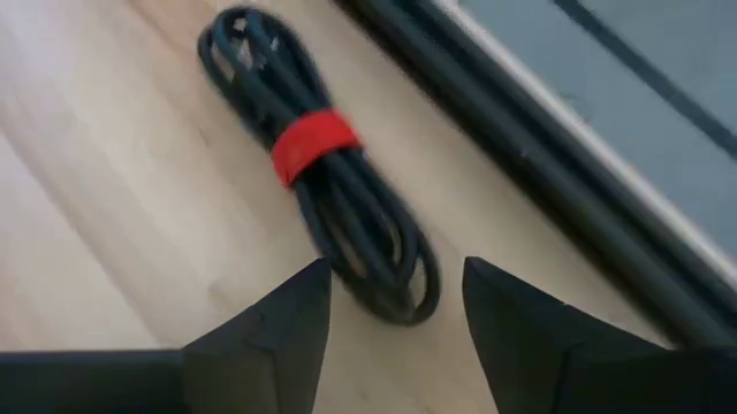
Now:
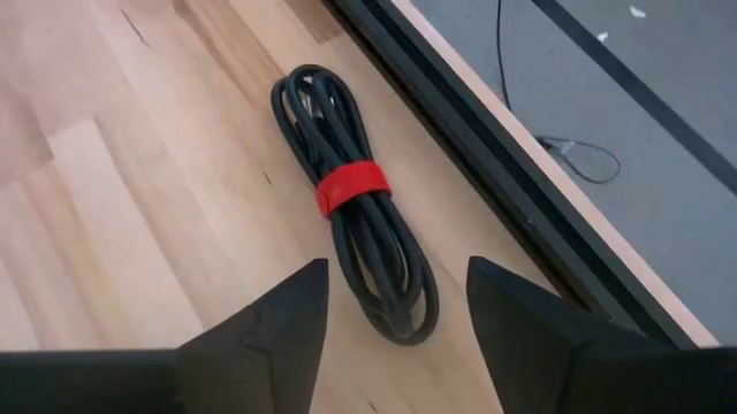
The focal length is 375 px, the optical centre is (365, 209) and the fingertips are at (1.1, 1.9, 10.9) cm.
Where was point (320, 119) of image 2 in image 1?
[262, 69]
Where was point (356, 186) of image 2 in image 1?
[319, 145]
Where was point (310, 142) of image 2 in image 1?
[255, 98]
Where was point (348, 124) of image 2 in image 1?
[297, 69]
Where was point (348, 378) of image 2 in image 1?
[338, 370]
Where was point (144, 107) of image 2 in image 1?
[38, 64]
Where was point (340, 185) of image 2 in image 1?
[299, 145]
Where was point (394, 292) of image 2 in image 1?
[384, 267]
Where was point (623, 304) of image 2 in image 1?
[663, 259]
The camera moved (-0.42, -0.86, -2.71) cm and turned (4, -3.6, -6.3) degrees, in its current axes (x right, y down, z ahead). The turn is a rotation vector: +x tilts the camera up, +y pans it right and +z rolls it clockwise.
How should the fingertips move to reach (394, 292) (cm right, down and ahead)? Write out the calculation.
Same point in image 1: (384, 267)
Lens distortion: small
Corrected for the turn = (384, 267) rotated by (-4, 3.6, 6.3) degrees = (400, 298)
Shift in x = 400 − 394 = 6 px, too small to triangulate
Depth ≈ 13.8 cm
Right of the camera = (x − centre x) × depth / focal length = (394 − 365) × 13.8 / 375 = 1.1 cm
Down from the camera = (y − centre y) × depth / focal length = (292 − 209) × 13.8 / 375 = 3.1 cm
From the fingertips = (right, down, depth) − fingertips = (1.1, 3.1, 13.8) − (1.1, 1.9, 10.9) = (0.0, 1.2, 2.9) cm
Would the fingertips close on that exact spot? no
